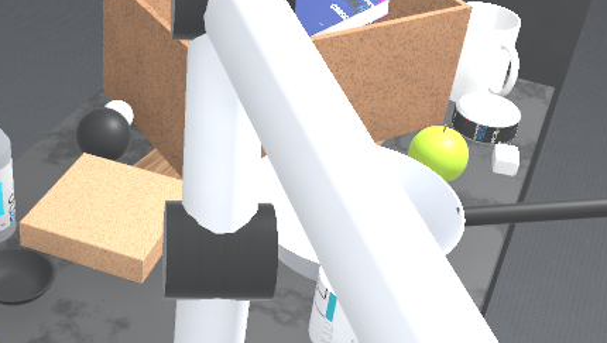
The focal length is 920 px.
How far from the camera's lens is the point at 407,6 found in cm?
125.3

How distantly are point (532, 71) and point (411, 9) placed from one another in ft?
1.123

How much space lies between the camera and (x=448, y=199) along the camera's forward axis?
1.052 metres

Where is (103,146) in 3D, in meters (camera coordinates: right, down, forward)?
(-0.231, -0.030, 1.051)

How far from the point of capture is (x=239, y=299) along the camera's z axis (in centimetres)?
68.5

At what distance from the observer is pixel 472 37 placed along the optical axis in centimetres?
126.3

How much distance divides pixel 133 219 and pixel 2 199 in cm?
13.7

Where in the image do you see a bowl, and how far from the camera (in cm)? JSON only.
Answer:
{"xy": [14, 275], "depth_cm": 90.5}

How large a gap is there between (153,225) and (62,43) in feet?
6.419

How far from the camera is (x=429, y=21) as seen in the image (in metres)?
1.137

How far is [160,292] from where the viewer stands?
0.920m

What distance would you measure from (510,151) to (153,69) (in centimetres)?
45.5

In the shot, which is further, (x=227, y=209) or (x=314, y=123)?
(x=227, y=209)

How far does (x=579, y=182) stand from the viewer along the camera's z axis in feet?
8.147

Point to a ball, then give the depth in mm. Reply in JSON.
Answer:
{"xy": [103, 133], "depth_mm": 1048}

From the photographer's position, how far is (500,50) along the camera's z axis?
4.172ft

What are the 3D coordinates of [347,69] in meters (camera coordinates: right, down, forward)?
(0.052, -0.120, 1.100)
